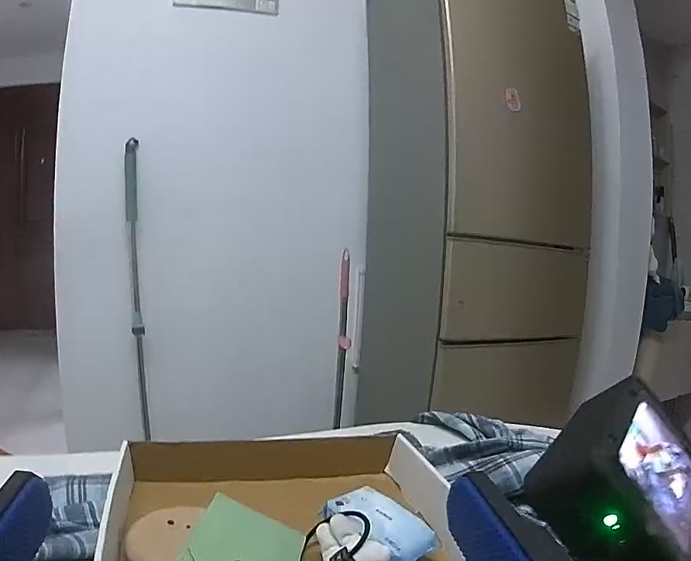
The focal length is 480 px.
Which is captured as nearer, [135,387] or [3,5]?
[135,387]

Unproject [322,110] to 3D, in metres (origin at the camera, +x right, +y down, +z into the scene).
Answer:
(-0.055, -0.540, 1.445)

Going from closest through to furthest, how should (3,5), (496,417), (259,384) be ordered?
(496,417) → (259,384) → (3,5)

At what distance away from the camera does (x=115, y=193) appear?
1.23 m

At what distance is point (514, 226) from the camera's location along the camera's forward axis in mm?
1145

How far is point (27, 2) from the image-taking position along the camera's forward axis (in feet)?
7.19

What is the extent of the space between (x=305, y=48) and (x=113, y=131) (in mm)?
653

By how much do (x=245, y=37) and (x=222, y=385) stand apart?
110.1cm

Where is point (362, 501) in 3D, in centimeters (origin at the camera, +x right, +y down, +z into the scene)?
(1.7, 15.7, 31.8)

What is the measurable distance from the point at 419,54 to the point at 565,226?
0.59m

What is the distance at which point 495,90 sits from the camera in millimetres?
1083

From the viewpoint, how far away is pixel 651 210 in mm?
1512

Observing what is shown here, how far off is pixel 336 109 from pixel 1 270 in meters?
3.31

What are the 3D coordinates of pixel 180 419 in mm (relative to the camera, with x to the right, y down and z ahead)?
(-508, 430, 1370)

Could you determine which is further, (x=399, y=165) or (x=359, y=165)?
(x=359, y=165)

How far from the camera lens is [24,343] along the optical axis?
3092 millimetres

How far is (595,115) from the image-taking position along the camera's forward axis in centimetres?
148.0

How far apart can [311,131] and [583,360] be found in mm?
1204

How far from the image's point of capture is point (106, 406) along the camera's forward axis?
1.28 metres

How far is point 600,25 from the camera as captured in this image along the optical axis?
4.524ft

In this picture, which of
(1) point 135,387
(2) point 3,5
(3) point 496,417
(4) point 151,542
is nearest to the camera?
(4) point 151,542

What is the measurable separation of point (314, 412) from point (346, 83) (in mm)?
1091

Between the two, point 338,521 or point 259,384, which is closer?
point 338,521
